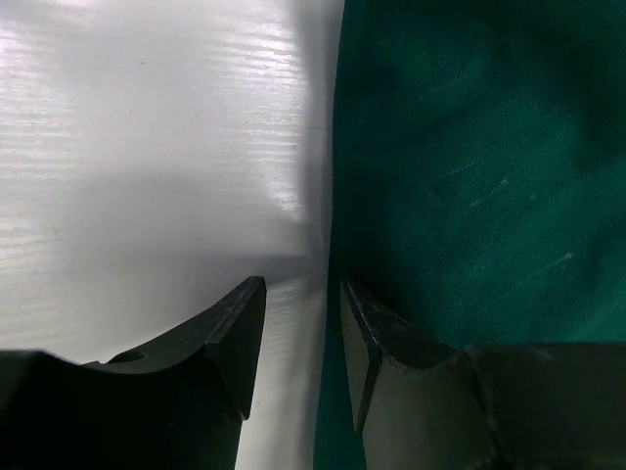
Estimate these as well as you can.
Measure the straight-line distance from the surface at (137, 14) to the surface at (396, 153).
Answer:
85 millimeters
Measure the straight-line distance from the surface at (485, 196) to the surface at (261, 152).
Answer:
75 millimeters
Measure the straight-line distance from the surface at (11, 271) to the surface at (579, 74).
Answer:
178 millimeters
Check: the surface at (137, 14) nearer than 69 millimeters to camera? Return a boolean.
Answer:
False
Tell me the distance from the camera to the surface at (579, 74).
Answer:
112 millimeters
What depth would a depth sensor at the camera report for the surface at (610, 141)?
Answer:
117 millimeters
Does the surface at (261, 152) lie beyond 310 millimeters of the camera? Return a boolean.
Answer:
False
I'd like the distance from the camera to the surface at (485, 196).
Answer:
125 millimeters
